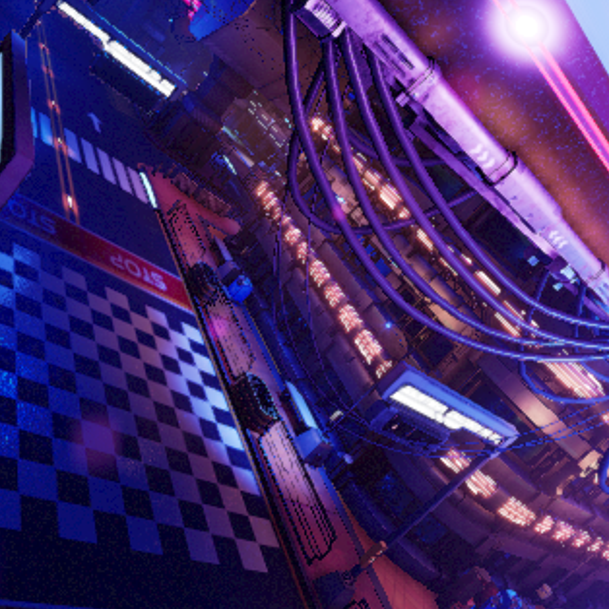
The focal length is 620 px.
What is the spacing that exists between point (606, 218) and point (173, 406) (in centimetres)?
1610

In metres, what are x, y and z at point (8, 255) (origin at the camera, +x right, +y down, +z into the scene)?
(-9.58, -1.66, 19.70)

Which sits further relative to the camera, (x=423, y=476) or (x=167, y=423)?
(x=423, y=476)

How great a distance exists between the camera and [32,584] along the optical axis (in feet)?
39.6

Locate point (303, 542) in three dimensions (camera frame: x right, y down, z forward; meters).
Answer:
(-0.07, 7.17, 19.54)

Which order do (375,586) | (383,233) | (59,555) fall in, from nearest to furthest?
(383,233) → (59,555) → (375,586)

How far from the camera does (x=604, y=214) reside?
6.51 m

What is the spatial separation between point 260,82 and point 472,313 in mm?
29362

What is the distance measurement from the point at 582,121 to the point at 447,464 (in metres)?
17.6

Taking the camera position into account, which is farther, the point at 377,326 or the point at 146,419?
the point at 377,326

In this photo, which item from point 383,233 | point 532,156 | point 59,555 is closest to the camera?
point 532,156

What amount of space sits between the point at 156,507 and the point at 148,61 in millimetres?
14461

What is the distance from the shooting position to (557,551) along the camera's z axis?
27.1 metres

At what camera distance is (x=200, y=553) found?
16.1m

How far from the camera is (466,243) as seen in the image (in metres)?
7.89

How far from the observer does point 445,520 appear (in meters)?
22.1

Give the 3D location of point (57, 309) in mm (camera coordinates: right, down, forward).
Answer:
(-7847, 90, 19459)

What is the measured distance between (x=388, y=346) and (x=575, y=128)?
19.5 meters

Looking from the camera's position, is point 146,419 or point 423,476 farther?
point 423,476

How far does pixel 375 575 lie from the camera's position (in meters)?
21.2

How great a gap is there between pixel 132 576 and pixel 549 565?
63.7 feet

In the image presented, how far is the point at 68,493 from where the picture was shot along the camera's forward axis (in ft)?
47.1

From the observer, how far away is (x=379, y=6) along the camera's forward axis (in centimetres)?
415
